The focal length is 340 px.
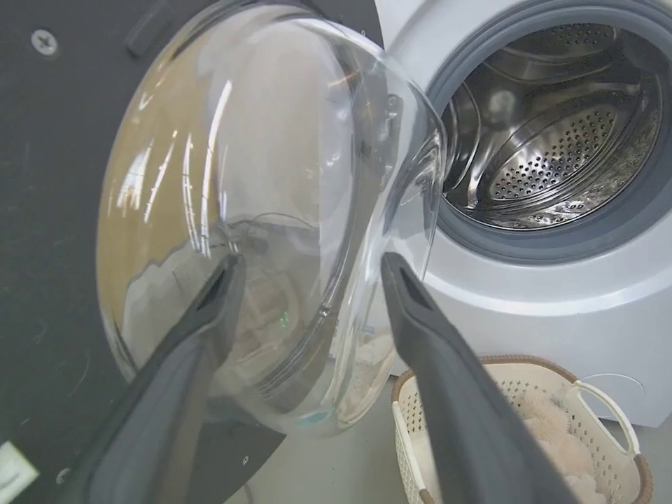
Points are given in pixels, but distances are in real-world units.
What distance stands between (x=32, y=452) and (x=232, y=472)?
0.601 feet

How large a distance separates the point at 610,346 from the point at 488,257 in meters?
0.237

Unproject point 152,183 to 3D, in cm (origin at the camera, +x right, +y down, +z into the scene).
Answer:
(-7.7, -2.9, 14.0)

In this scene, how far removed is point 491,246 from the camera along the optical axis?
1.719ft

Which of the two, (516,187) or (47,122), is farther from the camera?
(516,187)

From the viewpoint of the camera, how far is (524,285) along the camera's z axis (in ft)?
1.760

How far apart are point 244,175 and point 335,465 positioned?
1.915ft

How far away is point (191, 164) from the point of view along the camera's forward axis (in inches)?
5.67

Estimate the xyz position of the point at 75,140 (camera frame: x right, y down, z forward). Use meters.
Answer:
(-0.099, -0.042, 0.123)

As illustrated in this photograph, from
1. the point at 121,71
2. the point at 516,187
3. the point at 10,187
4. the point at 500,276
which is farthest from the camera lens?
the point at 516,187

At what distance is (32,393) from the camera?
128 mm

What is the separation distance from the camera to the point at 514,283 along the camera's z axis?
0.539 meters

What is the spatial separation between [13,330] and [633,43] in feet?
1.902

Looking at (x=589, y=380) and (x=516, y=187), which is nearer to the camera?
(x=589, y=380)

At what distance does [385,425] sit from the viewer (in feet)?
2.097

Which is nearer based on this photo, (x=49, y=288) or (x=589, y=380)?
(x=49, y=288)

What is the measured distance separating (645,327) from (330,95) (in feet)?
1.941

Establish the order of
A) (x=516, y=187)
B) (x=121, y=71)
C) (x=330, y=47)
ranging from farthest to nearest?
(x=516, y=187), (x=330, y=47), (x=121, y=71)

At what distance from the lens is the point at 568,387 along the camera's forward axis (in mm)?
550

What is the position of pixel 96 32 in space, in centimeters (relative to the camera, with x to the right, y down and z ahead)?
(-9.1, -8.3, 12.0)

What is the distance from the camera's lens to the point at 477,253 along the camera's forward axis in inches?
20.95

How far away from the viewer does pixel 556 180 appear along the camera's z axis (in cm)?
78.4

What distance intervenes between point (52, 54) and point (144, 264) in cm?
8.4
